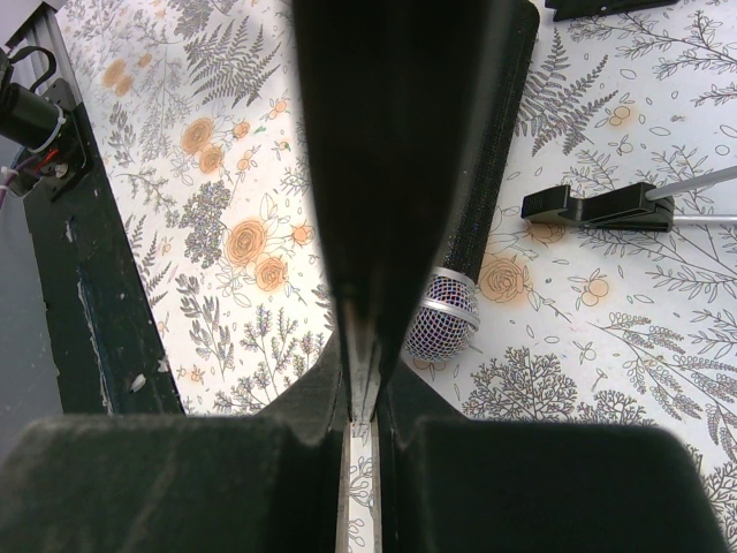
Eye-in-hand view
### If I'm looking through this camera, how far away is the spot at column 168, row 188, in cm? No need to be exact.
The spot at column 168, row 188 sits about 43 centimetres away.

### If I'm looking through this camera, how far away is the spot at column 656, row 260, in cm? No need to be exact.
The spot at column 656, row 260 sits about 23 centimetres away.

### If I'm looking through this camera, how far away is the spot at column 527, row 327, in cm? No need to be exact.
The spot at column 527, row 327 sits about 25 centimetres away.

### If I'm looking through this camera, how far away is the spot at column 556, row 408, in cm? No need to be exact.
The spot at column 556, row 408 sits about 24 centimetres away.

